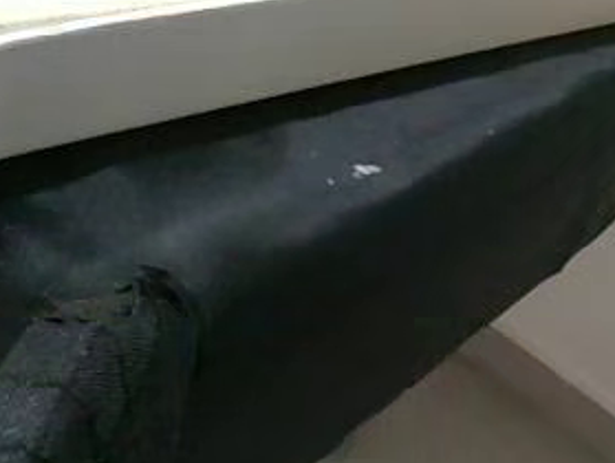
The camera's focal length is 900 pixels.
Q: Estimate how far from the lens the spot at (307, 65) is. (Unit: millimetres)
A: About 214 millimeters
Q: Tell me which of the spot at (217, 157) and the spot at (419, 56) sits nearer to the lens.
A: The spot at (217, 157)
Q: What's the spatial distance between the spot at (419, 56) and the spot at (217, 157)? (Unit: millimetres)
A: About 73 millimeters
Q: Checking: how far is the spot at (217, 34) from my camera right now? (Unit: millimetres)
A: About 205 millimeters
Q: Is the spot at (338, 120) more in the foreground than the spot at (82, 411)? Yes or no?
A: No
